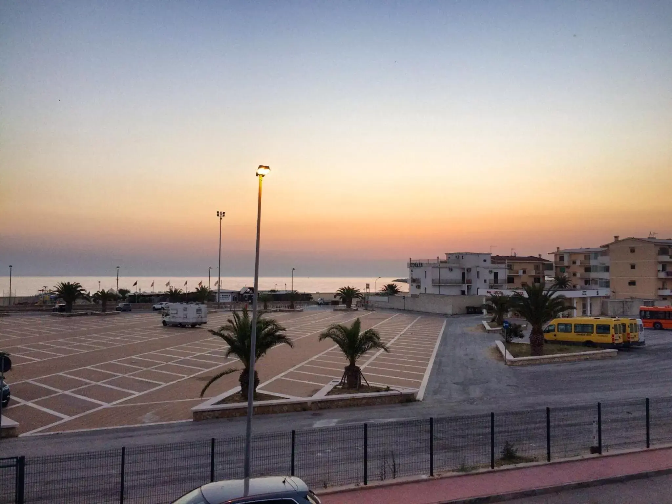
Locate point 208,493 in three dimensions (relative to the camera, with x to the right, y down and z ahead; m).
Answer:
(-1.88, 3.55, 6.96)

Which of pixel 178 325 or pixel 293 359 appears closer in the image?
pixel 293 359

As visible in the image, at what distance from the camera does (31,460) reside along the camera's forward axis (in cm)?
1011

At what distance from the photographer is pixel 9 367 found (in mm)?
13281

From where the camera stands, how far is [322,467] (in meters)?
11.6

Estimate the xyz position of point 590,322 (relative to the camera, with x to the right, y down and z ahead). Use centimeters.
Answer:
(1674, 466, 3123)

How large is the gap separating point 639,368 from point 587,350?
14.9 feet

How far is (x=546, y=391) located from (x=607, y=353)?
1077 centimetres

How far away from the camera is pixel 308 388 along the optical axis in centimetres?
2100

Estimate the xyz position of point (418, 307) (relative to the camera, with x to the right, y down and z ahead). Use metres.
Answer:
(11.50, 7.76, 65.81)

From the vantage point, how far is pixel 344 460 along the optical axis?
12.1 m

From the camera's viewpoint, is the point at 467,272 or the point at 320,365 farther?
the point at 467,272

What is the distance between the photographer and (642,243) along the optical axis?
66250 mm

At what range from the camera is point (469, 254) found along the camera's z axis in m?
76.6

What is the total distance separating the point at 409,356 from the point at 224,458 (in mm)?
19186

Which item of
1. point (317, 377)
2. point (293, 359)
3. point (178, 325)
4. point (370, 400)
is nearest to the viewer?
point (370, 400)

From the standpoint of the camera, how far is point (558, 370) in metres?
25.0

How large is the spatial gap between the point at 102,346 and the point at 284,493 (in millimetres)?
31931

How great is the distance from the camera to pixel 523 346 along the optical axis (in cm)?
3195

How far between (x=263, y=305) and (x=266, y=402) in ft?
158

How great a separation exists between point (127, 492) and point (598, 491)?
1022 centimetres

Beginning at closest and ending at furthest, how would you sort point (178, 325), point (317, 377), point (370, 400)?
1. point (370, 400)
2. point (317, 377)
3. point (178, 325)

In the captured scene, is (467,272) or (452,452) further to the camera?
(467,272)
